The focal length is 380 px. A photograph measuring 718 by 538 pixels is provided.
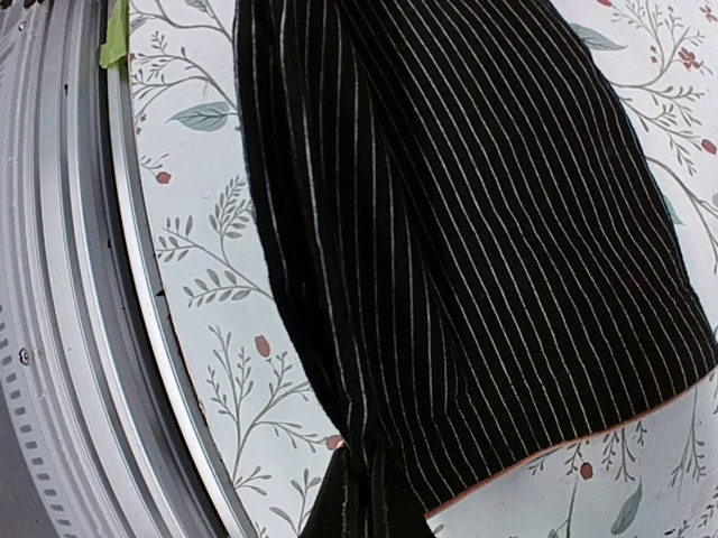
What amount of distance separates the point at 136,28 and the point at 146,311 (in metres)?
0.162

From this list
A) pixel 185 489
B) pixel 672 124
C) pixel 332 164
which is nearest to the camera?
pixel 332 164

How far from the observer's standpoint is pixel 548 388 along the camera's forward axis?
11.0 cm

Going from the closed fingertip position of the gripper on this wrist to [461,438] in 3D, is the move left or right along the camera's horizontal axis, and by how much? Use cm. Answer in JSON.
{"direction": "right", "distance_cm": 3.1}

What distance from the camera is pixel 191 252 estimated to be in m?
0.148

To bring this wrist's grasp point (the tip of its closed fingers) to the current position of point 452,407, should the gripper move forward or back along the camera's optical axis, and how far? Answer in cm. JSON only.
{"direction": "forward", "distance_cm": 2.0}

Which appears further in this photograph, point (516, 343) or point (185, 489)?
point (185, 489)

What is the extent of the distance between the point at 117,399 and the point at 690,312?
0.812 ft

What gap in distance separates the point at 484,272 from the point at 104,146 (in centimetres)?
21.4

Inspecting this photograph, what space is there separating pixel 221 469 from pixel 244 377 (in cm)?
5.9

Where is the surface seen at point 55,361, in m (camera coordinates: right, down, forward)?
(-0.167, 0.052, 0.158)

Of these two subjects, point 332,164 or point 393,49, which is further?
point 393,49

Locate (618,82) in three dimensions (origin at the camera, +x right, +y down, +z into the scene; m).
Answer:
(0.109, -0.078, 0.123)

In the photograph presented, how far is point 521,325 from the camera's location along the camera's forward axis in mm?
114

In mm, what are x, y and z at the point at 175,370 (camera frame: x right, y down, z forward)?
(-91, 51, 168)

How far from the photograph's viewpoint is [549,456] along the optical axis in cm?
12.0

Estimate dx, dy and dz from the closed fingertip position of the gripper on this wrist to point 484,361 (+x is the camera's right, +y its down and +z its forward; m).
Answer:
(0.038, -0.022, 0.021)

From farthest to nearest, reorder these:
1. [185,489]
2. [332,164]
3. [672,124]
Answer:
1. [185,489]
2. [672,124]
3. [332,164]

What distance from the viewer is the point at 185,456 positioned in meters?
0.159

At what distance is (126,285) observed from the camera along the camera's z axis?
17.2 centimetres

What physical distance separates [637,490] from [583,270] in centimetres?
10.1

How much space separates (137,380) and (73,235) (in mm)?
83

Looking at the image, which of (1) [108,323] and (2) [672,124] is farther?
(1) [108,323]

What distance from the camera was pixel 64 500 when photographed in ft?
0.504

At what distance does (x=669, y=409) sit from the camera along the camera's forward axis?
0.112 meters

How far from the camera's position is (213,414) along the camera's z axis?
0.142 meters

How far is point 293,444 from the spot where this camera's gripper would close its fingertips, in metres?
0.053
